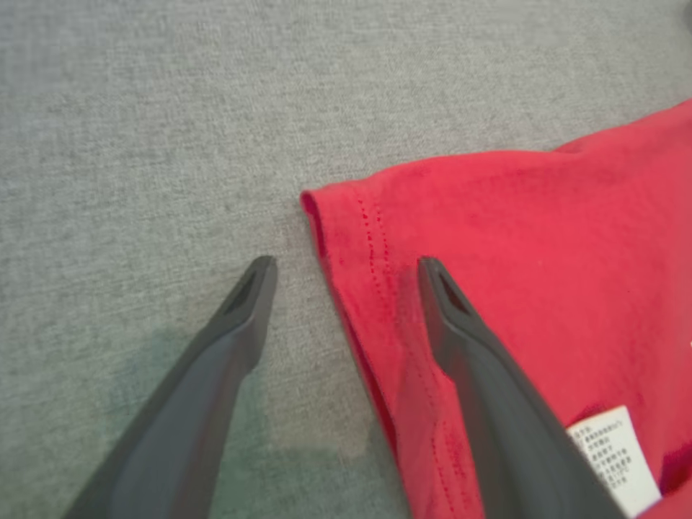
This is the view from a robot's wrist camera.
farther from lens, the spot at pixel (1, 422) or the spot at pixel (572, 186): The spot at pixel (572, 186)
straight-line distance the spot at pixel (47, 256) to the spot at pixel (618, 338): 17.7 cm
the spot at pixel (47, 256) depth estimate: 8.4 cm
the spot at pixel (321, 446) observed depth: 9.5 cm
